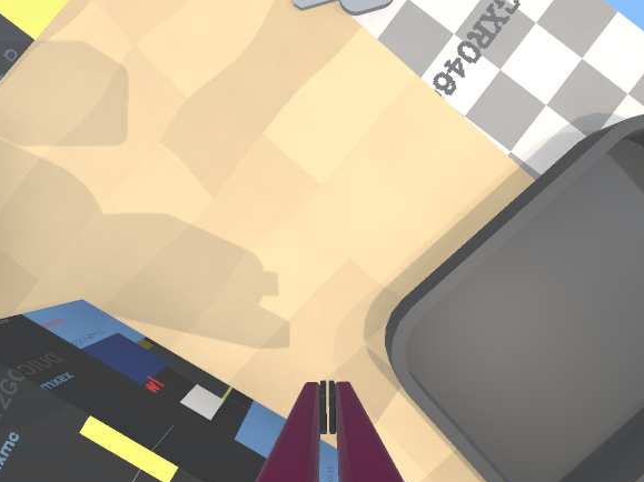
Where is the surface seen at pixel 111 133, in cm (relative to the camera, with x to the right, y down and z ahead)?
(-10.4, -5.3, 20.7)

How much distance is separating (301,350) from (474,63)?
16.6cm

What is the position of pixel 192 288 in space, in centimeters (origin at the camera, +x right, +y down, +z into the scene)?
(-6.4, 2.4, 20.6)

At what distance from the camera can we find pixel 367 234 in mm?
203

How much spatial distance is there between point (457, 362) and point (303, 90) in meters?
0.154

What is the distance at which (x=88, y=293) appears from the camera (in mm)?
207

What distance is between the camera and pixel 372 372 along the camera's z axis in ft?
0.667

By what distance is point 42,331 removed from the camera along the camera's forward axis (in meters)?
0.163

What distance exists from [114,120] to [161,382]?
129 mm

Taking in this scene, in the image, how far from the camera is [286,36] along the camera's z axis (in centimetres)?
20.4

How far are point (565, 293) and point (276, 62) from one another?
18.2cm

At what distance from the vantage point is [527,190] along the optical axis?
0.640ft

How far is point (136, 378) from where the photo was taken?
168 millimetres

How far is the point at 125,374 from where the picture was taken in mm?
166

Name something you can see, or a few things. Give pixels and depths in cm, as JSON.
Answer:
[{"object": "tray", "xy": [565, 328], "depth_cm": 19.7}]
